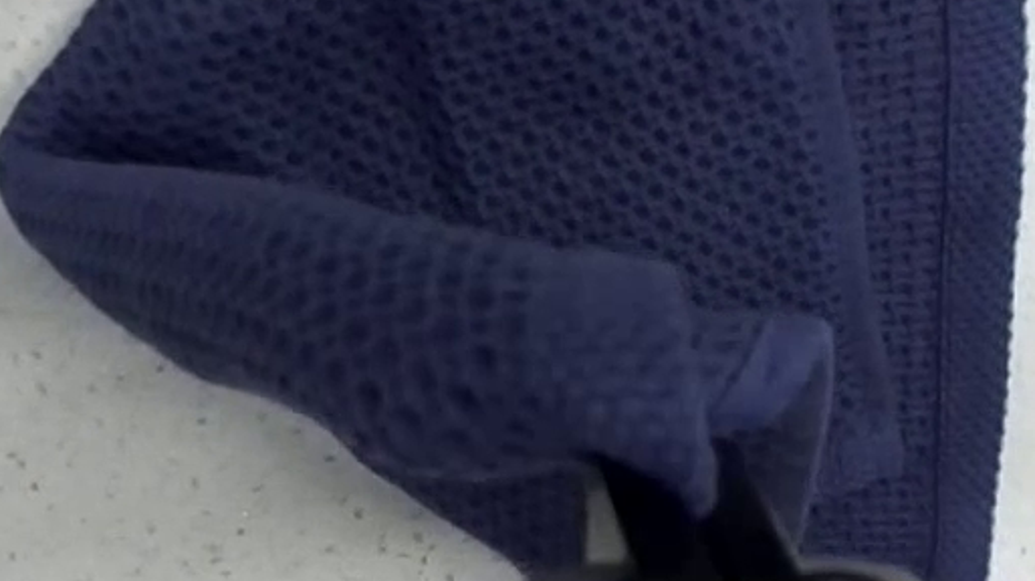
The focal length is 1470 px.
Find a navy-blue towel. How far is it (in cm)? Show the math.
Position in the image: (511, 142)
Endpoints: (36, 80), (1020, 149)
Size in the image = √((1020 − 36)² + (149 − 80)²) = 986 px
Actual size ≈ 20.7 cm
Distance = focal length × actual size ÷ size in the image = 1470 × 20.7 ÷ 986 = 30.9 cm
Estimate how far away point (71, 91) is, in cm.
28.8
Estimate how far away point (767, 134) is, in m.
0.30
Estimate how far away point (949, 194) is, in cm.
32.1
